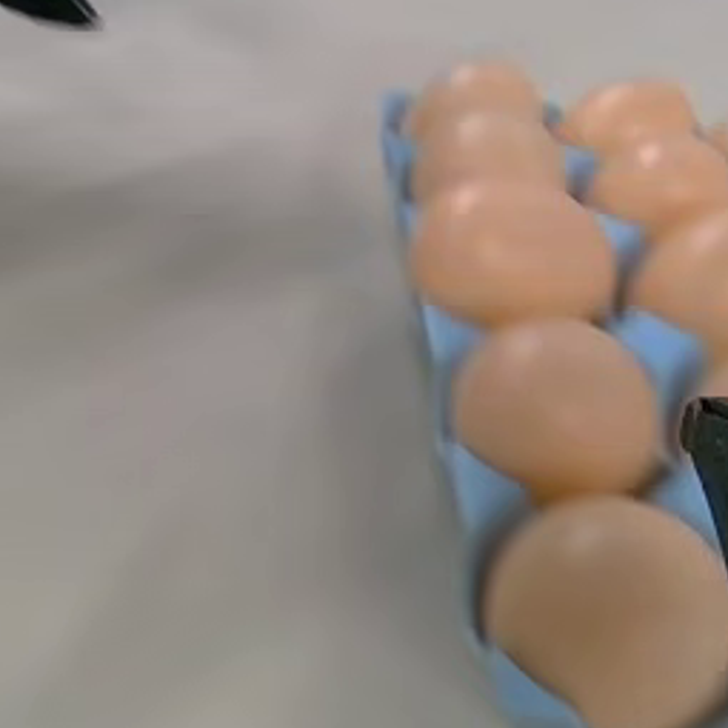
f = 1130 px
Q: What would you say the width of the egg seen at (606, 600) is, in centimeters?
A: It measures about 4.4cm.
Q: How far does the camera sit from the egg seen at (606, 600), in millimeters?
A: That's 192mm.
